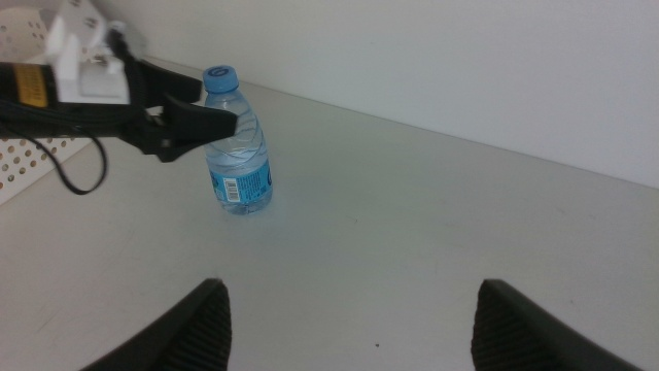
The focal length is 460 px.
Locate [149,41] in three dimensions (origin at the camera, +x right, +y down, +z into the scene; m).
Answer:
(-0.307, -0.259, 0.830)

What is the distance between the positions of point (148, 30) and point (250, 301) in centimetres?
58.1

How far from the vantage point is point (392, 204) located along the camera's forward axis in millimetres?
546

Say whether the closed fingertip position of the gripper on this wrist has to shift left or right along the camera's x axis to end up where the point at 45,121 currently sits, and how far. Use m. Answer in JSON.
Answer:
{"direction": "left", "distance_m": 0.206}

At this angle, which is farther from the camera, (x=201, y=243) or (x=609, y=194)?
(x=609, y=194)

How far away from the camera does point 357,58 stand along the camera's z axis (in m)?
0.65

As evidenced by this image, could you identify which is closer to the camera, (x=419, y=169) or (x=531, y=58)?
(x=531, y=58)

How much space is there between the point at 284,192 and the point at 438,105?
0.24 meters

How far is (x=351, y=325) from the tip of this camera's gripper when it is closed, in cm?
31.5

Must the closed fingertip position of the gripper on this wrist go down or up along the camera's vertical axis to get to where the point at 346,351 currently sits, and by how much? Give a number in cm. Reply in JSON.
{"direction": "down", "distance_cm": 10.8}

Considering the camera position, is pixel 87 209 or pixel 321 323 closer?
pixel 321 323

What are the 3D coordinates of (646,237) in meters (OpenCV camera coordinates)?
(0.344, 0.053, 0.496)

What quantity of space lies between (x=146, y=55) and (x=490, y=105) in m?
0.61

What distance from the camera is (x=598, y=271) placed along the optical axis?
1.517 ft

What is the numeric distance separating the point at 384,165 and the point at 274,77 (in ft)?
0.84

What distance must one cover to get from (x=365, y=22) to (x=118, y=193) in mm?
379

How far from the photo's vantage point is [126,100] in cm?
36.0

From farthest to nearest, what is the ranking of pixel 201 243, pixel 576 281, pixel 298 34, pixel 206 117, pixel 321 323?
pixel 298 34, pixel 201 243, pixel 576 281, pixel 321 323, pixel 206 117

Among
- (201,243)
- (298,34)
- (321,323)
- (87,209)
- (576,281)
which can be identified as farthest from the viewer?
(298,34)

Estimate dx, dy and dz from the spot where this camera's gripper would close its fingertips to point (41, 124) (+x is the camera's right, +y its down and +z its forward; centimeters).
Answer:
(-21.0, -7.8, 21.8)

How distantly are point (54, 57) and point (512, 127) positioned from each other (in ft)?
1.67

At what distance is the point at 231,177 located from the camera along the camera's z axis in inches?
19.38

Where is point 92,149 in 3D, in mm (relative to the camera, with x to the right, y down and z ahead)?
(-318, -52, 646)

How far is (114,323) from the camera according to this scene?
426mm

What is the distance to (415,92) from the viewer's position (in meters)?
0.64

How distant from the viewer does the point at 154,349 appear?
8.1 cm

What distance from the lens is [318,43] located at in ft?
2.17
